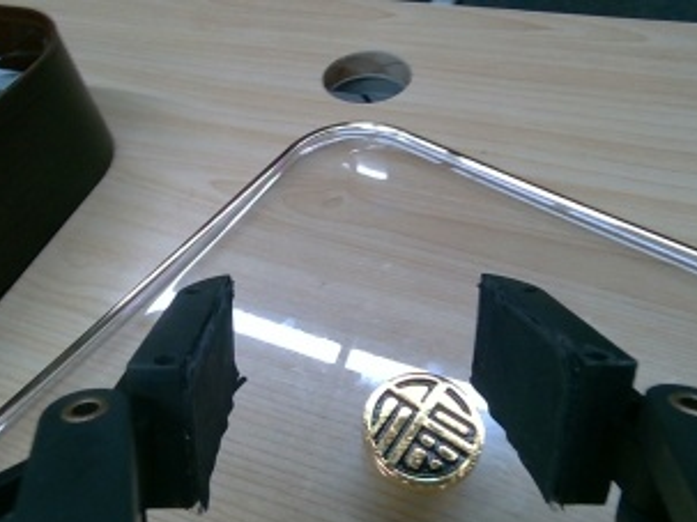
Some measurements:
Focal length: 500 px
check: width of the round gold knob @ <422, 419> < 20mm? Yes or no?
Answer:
No.
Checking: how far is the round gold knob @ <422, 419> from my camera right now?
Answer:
161mm.
